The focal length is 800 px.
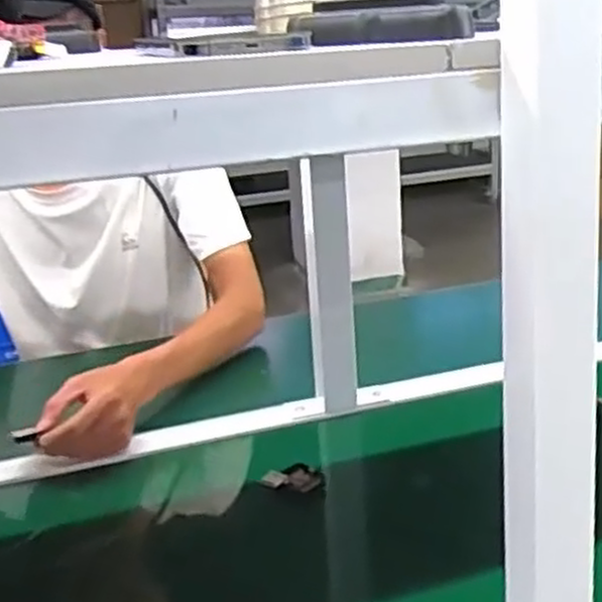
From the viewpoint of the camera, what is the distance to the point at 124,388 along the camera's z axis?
0.878 metres

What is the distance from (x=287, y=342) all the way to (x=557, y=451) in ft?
2.306

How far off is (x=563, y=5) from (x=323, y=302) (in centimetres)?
50.4

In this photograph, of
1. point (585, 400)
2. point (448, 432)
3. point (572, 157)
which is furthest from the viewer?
point (448, 432)

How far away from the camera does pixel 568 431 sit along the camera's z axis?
0.471 meters

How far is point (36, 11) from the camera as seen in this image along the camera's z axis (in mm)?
857

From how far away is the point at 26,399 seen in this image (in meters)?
1.187

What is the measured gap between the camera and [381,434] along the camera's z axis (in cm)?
93.4

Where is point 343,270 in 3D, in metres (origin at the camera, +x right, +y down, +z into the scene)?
(0.046, -0.034, 0.873)

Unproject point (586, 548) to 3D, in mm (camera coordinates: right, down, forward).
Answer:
(173, 147, 499)

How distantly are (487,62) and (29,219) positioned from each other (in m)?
0.800

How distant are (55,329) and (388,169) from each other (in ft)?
6.096

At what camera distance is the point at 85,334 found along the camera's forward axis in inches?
45.55

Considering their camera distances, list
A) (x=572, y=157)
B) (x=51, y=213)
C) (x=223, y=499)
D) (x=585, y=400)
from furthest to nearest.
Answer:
1. (x=223, y=499)
2. (x=51, y=213)
3. (x=585, y=400)
4. (x=572, y=157)

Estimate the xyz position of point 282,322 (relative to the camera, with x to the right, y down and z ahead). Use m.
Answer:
(-0.025, 0.028, 1.148)

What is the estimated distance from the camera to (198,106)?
407 mm

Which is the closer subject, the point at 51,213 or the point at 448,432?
the point at 448,432

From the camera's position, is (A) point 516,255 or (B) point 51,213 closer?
(A) point 516,255

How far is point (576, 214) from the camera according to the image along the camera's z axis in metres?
0.429

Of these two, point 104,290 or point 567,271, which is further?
point 104,290

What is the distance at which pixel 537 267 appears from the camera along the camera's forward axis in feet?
1.451

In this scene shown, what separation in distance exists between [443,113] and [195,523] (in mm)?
1029
